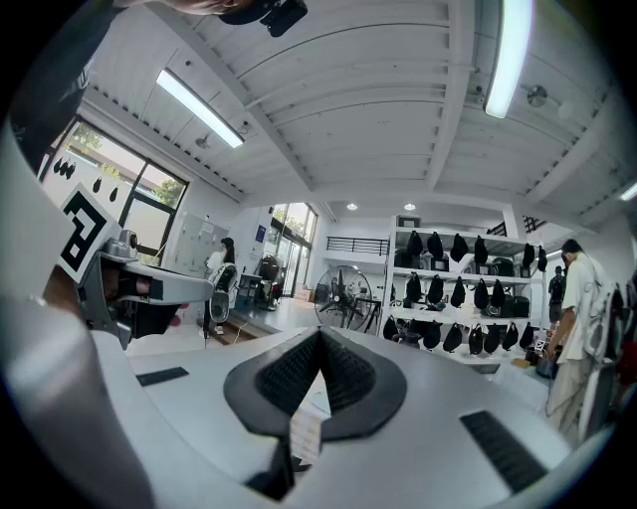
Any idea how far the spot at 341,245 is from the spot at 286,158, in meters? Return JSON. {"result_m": 5.96}
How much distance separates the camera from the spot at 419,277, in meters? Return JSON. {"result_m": 1.33}
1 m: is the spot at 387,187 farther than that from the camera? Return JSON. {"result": true}
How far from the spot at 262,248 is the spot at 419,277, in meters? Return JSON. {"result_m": 3.88}
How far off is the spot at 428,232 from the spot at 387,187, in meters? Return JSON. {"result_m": 1.16}
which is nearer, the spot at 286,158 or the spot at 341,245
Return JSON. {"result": "spot at 286,158"}
